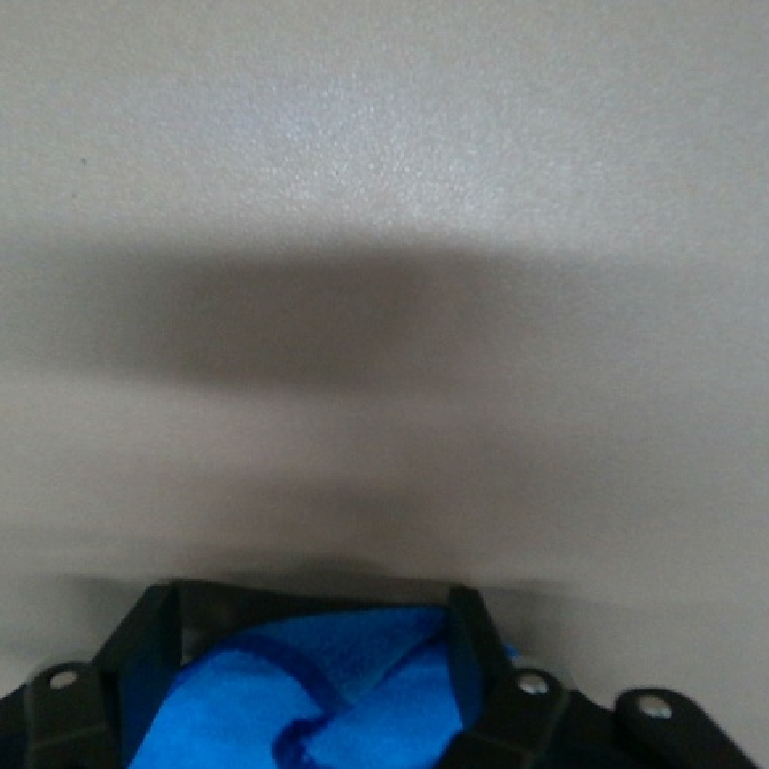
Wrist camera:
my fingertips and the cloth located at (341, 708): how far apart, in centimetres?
The fingertips are 2.3 centimetres from the cloth located at (341, 708).

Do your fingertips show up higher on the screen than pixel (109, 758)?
Yes.

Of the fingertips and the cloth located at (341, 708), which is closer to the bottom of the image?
The cloth located at (341, 708) is closer to the bottom edge than the fingertips.

